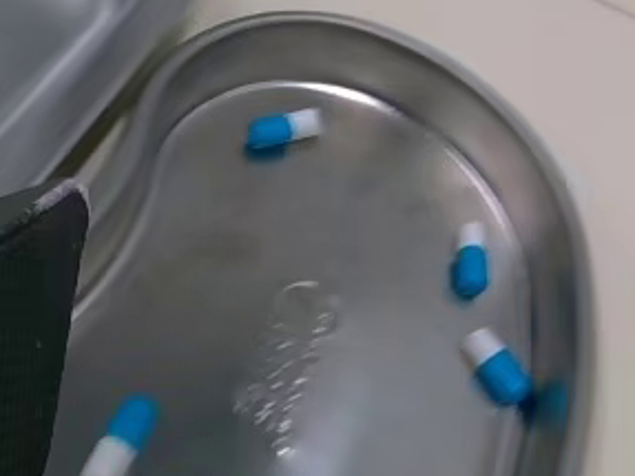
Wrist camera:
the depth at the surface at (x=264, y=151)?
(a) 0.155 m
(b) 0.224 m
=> b
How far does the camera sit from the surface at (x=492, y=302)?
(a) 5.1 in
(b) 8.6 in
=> b
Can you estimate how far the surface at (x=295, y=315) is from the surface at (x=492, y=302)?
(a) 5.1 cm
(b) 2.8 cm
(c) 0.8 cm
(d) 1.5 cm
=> a
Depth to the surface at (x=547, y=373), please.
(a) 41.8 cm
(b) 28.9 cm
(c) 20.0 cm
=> c
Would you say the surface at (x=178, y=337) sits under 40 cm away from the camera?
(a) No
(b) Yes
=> b
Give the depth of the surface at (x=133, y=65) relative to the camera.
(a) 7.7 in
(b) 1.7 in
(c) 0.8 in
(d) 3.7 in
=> a
